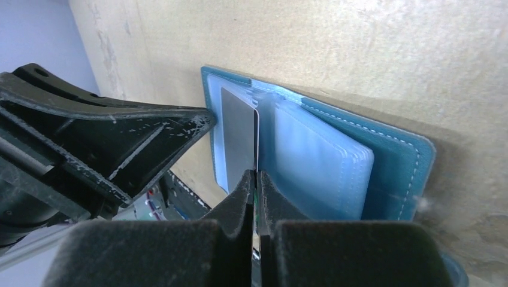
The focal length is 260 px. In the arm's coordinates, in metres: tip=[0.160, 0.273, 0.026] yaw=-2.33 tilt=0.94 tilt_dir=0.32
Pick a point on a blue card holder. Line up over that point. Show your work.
Blue card holder: at (402, 150)
Where the gripper would land: (280, 162)
Offset right in the picture ~ 0.067 m
Offset up in the picture ~ 0.040 m
Picture right, in the arm's axes = (cos(yaw), sin(yaw)) = (cos(-2.33), sin(-2.33)) = (-0.688, -0.725)
Picture up, in the arm's axes = (-sin(yaw), cos(yaw)) = (0.725, -0.688)
Move = offset right * picture right + offset up * picture up = 0.067 * (-0.688, -0.725) + 0.040 * (0.725, -0.688) = (-0.017, -0.076) m
Target = tip + move = (0.160, 0.273) + (-0.017, -0.076) = (0.143, 0.197) m
Length of the move = sqrt((-0.017)**2 + (-0.076)**2) = 0.078 m
Already lined up (within 0.02 m)? 0.078 >= 0.02, so no
